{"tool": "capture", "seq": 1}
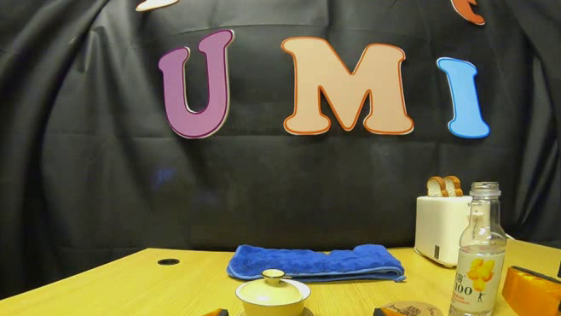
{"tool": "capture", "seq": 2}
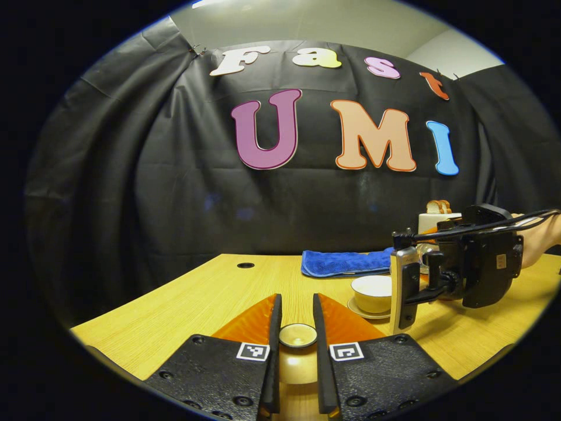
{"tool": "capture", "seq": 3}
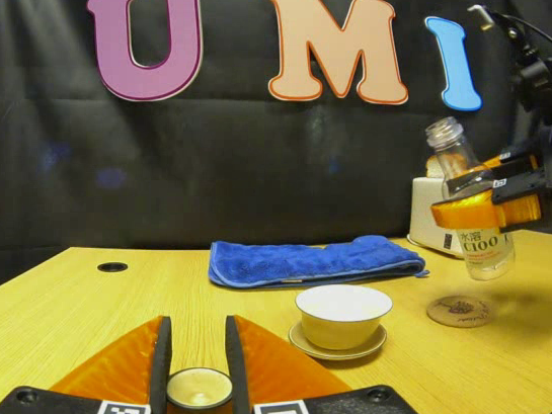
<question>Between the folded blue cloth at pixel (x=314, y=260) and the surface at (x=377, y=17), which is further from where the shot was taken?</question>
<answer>The surface at (x=377, y=17).</answer>
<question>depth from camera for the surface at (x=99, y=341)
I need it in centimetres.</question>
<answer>25.2 cm.</answer>
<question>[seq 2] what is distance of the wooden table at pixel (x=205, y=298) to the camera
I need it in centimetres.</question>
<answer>29.8 cm.</answer>
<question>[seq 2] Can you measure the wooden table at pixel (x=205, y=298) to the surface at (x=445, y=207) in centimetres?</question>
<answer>71.6 cm.</answer>
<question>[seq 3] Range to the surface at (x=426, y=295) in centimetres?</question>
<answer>39.1 cm.</answer>
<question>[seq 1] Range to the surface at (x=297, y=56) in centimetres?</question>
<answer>69.1 cm.</answer>
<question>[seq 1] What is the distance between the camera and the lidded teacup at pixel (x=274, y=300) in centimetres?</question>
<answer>23.7 cm.</answer>
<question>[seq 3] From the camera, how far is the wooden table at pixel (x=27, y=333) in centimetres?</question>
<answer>22.8 cm.</answer>
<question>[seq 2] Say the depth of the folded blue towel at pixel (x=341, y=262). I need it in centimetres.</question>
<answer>41.3 cm.</answer>
